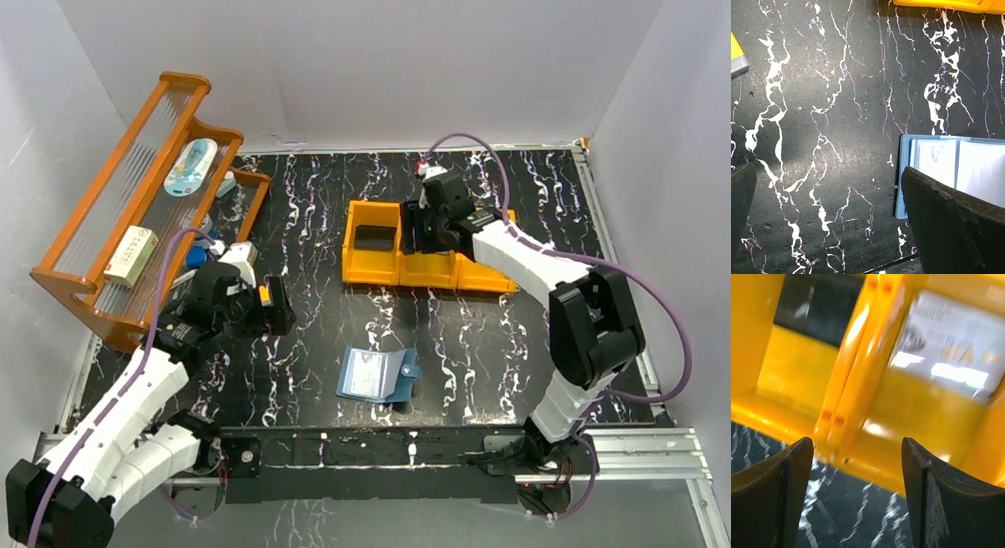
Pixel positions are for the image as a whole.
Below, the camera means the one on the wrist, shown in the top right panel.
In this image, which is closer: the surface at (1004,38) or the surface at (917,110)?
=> The surface at (917,110).
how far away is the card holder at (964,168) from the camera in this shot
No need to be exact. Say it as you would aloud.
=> Thirty-four centimetres.
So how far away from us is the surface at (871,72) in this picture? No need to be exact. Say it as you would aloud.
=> Twenty-eight centimetres.
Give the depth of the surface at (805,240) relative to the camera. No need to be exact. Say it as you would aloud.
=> Twenty-six centimetres.
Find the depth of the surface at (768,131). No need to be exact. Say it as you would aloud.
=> Twenty-three centimetres.
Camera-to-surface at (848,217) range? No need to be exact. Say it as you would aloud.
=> Twenty-eight centimetres.
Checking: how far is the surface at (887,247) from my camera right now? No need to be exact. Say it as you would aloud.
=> Thirty-one centimetres.
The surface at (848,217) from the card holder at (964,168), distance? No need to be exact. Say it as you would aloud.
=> Sixteen centimetres.
